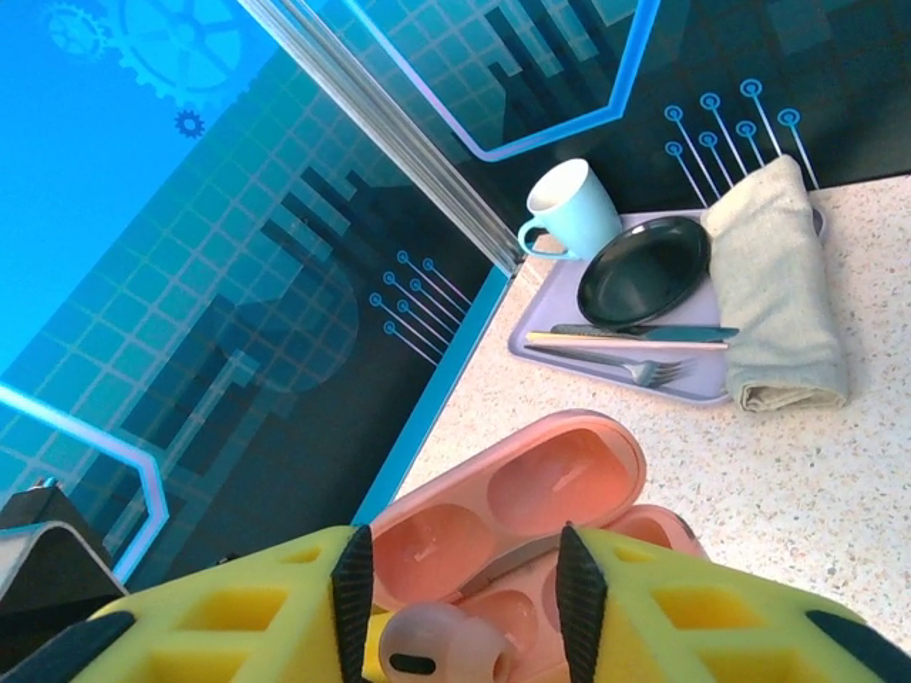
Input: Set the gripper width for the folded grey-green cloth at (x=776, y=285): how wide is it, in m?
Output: Approximately 0.089 meters.
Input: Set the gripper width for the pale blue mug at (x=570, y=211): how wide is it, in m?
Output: Approximately 0.126 meters.
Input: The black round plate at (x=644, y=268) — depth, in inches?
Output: Depth: 23.9 inches.
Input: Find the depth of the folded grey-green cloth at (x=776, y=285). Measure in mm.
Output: Roughly 461 millimeters.
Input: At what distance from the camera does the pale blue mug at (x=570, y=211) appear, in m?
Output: Estimated at 0.626 meters.
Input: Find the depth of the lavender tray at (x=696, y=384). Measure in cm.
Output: 48.4 centimeters or so.
